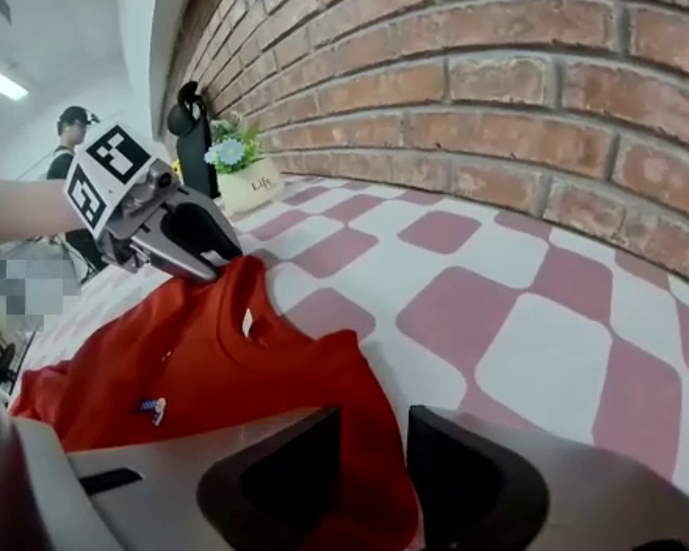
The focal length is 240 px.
1. What depth does the camera see the spot at x=483, y=129 at?
Around 215 mm
2. What depth does the camera see the spot at x=227, y=183 at?
Around 412 mm
3. What depth does the camera see the spot at x=569, y=277 at?
Around 145 mm
4. What depth does the camera see the spot at x=176, y=406 at?
Around 143 mm
5. What depth does the camera see the spot at x=481, y=307 at?
Around 150 mm
6. What depth does the camera see the spot at x=201, y=213 at?
Around 257 mm
7. Depth reading at the spot at x=390, y=94?
Around 278 mm
